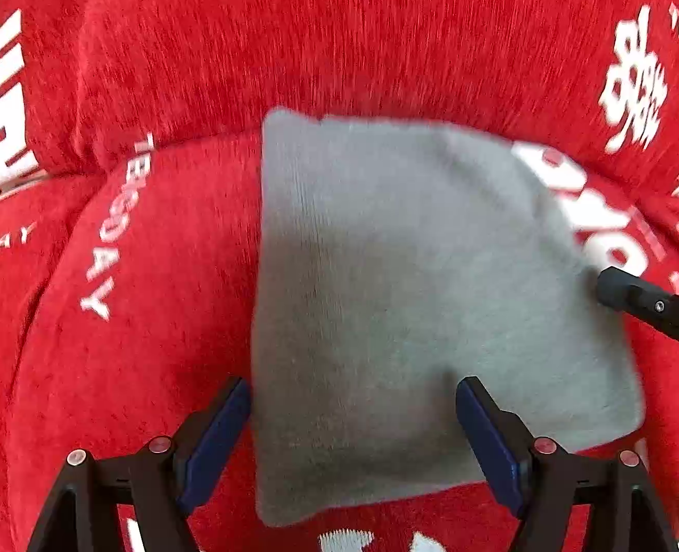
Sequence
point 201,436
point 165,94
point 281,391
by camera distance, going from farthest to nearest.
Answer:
point 165,94, point 281,391, point 201,436

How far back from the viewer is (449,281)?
0.572 feet

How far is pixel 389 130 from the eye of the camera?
0.842 feet

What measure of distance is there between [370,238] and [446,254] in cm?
4.6

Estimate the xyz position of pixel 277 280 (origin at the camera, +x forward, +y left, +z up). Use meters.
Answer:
(0.177, 0.035, -0.002)

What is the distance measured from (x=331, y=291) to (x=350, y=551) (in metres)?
0.133

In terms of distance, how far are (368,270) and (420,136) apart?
148mm

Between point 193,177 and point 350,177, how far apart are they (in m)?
0.146

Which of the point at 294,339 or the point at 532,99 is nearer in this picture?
the point at 294,339

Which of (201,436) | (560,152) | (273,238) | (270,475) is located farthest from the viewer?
(560,152)

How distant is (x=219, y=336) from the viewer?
0.548ft

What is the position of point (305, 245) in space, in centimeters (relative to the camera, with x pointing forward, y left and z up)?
(18.7, 2.0, 1.8)

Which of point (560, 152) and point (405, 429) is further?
point (560, 152)

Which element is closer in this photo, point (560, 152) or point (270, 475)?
point (270, 475)

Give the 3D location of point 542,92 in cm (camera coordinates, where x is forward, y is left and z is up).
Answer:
(23.6, -20.3, 19.2)

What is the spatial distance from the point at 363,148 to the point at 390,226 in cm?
8.6

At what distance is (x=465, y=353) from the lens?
15.2 centimetres

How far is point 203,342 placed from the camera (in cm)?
16.5

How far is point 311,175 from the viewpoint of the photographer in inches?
8.65

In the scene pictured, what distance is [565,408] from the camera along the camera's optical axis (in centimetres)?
13.1

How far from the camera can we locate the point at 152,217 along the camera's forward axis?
22.9cm

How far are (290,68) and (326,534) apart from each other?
12.58 inches

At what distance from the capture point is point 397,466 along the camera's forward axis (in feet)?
0.408
